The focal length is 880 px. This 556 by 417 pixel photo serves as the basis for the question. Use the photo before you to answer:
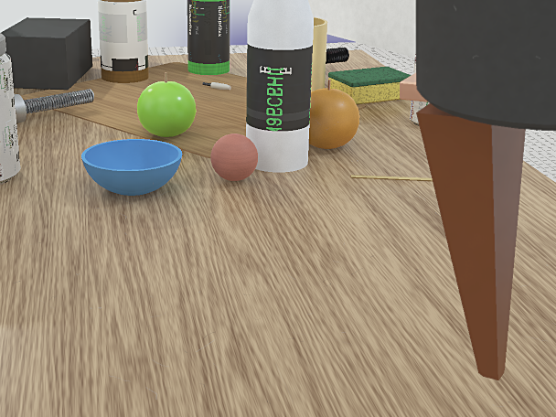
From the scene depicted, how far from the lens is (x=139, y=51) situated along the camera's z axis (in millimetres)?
1109

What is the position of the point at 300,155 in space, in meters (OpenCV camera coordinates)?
(0.021, -0.049, 0.828)

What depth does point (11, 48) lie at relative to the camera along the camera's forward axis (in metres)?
1.059

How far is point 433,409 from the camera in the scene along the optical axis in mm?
481

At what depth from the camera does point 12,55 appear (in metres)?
1.062

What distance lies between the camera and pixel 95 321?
0.557 meters

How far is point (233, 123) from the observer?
96.1 centimetres

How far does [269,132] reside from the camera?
81.1cm

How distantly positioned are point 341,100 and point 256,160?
128 mm

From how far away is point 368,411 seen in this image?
0.476 metres

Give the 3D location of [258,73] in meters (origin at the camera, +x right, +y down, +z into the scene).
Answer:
(-0.018, -0.122, 0.796)

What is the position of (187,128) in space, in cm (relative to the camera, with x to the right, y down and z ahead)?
(-9.3, -8.2, 90.3)

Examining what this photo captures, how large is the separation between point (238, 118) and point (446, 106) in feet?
2.451

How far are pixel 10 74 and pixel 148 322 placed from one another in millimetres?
312

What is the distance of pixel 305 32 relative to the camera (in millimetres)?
785
